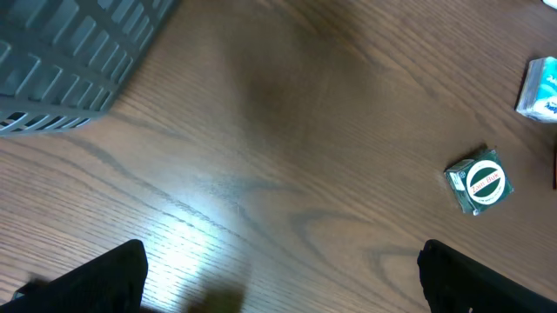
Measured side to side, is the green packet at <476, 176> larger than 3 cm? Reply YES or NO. YES
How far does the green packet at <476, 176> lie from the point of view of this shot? roughly 35.0 cm
